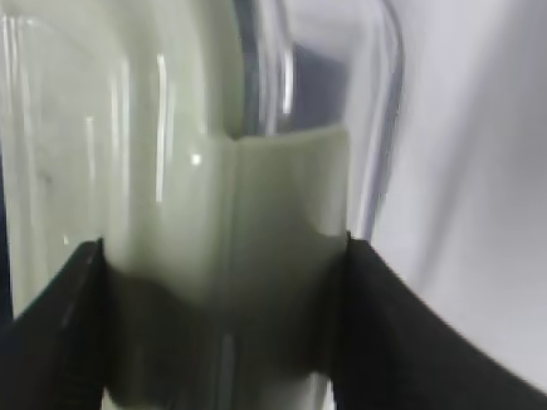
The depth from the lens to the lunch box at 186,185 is 9.7 cm.
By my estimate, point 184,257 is 9.9 cm from the camera.
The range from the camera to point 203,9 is 9.5 cm.
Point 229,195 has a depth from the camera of 9.5 cm.
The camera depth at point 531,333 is 29.8 cm.
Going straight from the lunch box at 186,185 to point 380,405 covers 4.2 cm.
